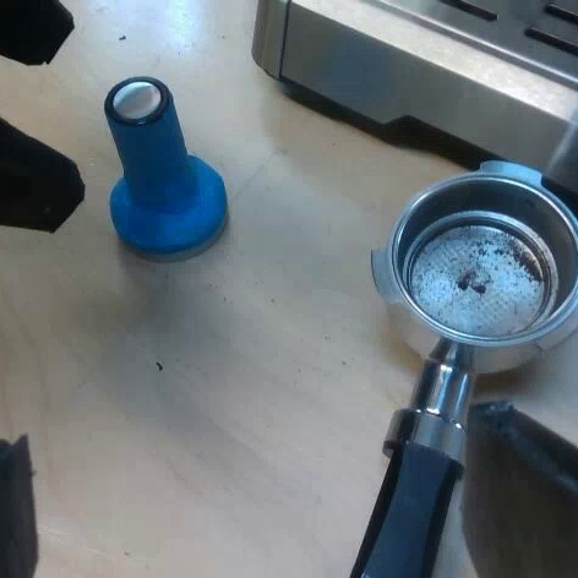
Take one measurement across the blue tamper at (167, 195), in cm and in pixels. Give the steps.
Physical size ≈ 7.3 cm
Edge pixels: (162, 82), (171, 257)
Size in the image = √((171 − 162)² + (257 − 82)²) = 175 px
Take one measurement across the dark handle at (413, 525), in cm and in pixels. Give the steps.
Physical size ≈ 2.1 cm
Edge pixels: (372, 512), (440, 535)
Size in the image = √((440 − 372)² + (535 − 512)²) = 72 px
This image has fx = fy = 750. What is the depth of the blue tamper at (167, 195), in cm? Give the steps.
Depth = focal length × physical size / size in the image = 750 × 7.3 / 175 = 31.3 cm
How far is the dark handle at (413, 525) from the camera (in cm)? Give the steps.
Depth = focal length × physical size / size in the image = 750 × 2.1 / 72 = 21.9 cm
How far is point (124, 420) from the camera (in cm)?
28.5
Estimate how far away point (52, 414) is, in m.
0.289
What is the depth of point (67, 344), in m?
0.304
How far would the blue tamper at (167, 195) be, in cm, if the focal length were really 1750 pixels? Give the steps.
Depth = focal length × physical size / size in the image = 1750 × 7.3 / 175 = 73.0 cm
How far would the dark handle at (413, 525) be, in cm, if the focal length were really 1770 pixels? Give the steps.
Depth = focal length × physical size / size in the image = 1770 × 2.1 / 72 = 51.6 cm
